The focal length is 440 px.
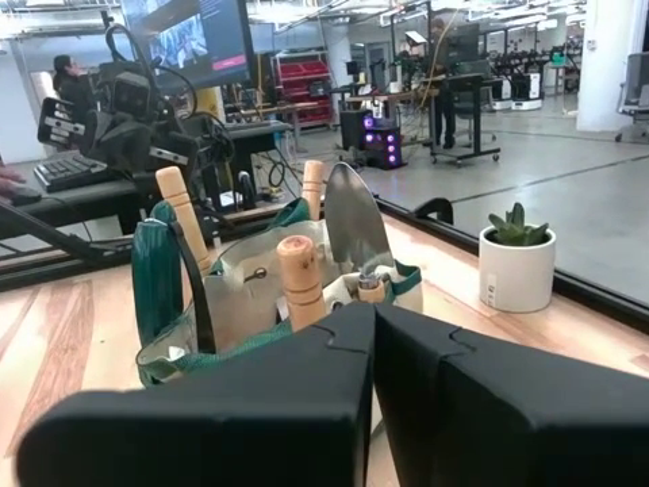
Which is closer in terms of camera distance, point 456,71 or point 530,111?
point 456,71

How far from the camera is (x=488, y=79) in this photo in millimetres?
4476

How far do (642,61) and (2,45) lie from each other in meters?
6.889

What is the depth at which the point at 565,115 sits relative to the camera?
5.954m

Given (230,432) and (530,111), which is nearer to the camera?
(230,432)

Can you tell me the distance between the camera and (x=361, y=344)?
0.224ft

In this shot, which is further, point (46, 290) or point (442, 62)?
point (442, 62)

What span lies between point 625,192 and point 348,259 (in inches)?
154.57

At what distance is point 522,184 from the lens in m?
3.883

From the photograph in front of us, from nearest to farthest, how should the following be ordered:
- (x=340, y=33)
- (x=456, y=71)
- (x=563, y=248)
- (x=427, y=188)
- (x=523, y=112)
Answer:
(x=563, y=248) → (x=427, y=188) → (x=456, y=71) → (x=340, y=33) → (x=523, y=112)

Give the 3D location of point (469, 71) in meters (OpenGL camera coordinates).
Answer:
(1.506, 1.783, -4.490)

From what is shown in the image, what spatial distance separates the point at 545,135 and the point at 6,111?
6389 mm

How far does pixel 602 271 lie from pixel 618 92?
12.873ft

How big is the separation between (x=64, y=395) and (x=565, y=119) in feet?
22.669

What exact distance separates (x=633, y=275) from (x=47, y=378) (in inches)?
102.46

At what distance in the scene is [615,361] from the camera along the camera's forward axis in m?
0.364

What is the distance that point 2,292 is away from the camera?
652mm

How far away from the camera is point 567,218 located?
3.035m

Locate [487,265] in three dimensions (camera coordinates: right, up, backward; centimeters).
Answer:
(17.4, -2.4, -46.3)

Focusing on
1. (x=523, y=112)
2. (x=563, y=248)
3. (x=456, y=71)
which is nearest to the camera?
(x=563, y=248)

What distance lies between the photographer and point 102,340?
493 mm

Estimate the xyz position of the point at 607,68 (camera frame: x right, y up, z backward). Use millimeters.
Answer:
(3359, 2075, -5094)

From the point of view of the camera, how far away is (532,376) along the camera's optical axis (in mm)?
53
